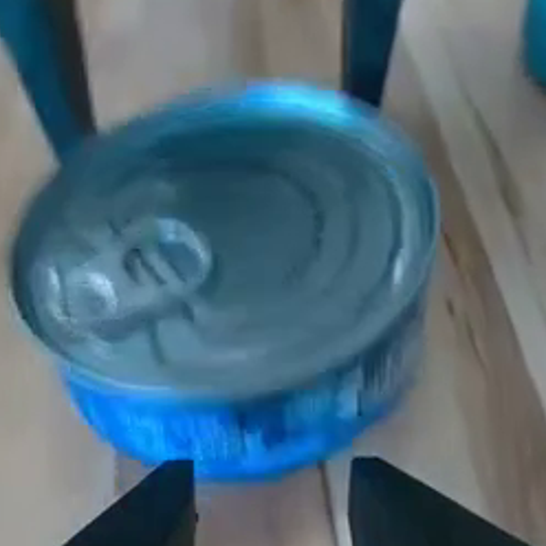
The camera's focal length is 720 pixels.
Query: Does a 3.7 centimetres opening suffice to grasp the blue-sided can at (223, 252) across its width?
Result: No
